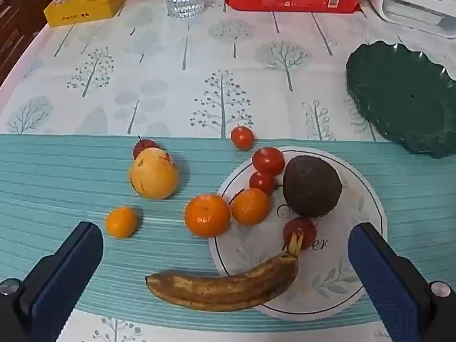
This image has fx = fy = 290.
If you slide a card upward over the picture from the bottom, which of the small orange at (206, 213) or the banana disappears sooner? The banana
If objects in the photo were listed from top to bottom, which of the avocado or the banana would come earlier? The avocado
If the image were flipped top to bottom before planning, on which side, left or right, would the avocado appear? Right
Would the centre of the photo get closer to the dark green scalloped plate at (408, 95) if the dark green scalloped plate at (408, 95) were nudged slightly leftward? Yes
